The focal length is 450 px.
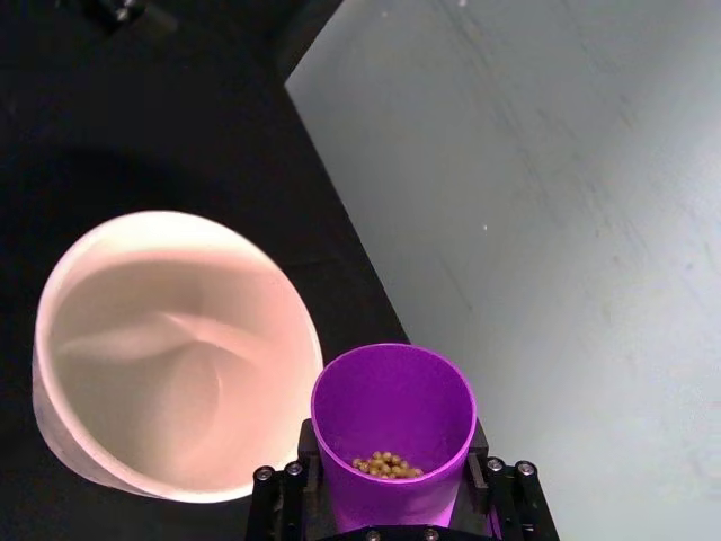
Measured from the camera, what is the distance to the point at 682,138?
553mm

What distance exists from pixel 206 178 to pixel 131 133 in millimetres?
62

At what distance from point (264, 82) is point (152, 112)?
0.555ft

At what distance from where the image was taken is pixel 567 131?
623mm

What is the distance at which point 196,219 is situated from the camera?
222 millimetres

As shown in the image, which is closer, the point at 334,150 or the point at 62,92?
the point at 62,92

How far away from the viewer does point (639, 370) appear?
60.5 cm

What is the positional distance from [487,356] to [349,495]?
631 mm

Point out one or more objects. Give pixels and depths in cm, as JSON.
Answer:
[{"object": "purple cup", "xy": [393, 433], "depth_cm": 16.9}]

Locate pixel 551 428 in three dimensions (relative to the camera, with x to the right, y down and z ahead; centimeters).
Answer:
(29.6, 24.3, 68.0)

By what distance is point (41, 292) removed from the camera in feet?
0.755

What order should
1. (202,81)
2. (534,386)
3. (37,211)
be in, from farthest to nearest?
1. (534,386)
2. (202,81)
3. (37,211)

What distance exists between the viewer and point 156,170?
32.4 cm

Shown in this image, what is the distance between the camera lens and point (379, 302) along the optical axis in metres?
0.446

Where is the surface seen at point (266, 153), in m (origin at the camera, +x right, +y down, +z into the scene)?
(-0.090, -0.114, 0.429)

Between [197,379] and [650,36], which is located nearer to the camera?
[197,379]

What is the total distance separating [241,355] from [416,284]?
54.4cm

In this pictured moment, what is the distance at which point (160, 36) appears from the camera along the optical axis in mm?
249
